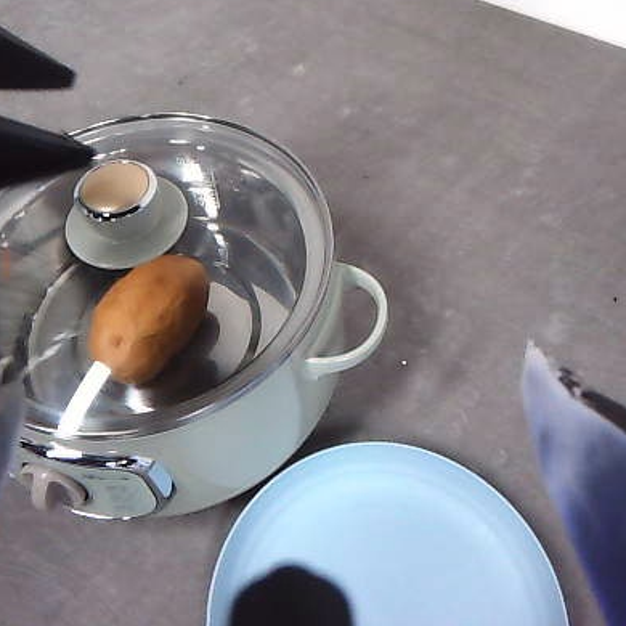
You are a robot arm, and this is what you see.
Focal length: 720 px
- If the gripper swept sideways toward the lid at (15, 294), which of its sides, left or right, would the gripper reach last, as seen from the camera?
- left
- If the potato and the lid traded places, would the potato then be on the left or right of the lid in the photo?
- left
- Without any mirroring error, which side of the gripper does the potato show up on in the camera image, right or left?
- left
